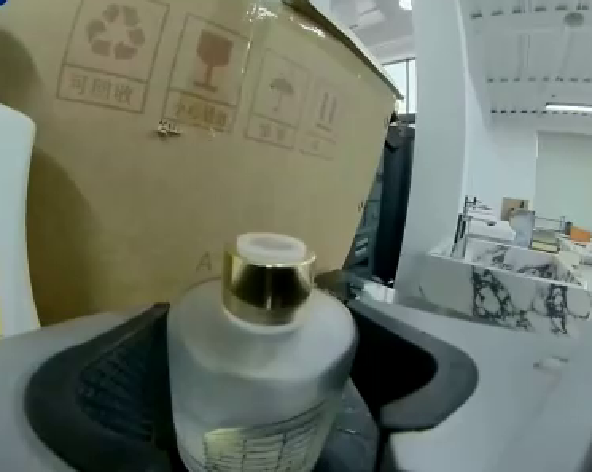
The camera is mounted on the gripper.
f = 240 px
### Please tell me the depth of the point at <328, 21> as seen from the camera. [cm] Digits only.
15.9

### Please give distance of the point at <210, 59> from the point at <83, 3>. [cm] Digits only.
8.1

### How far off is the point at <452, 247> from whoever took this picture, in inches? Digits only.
31.5

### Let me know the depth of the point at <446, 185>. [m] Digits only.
1.058

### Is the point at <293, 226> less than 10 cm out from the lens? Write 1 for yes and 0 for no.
0

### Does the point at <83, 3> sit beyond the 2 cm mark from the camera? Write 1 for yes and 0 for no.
1

